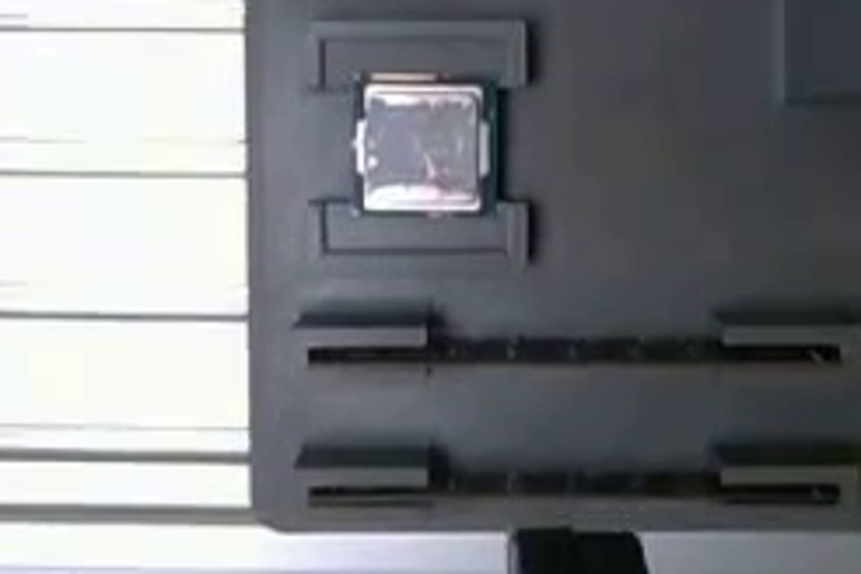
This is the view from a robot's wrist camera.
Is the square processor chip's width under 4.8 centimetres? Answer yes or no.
yes
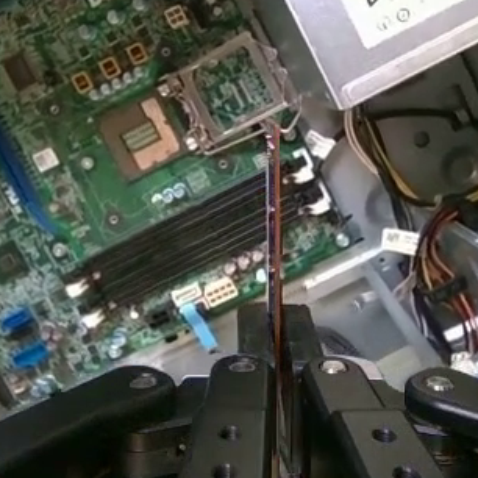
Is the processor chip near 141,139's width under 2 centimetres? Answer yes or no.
no
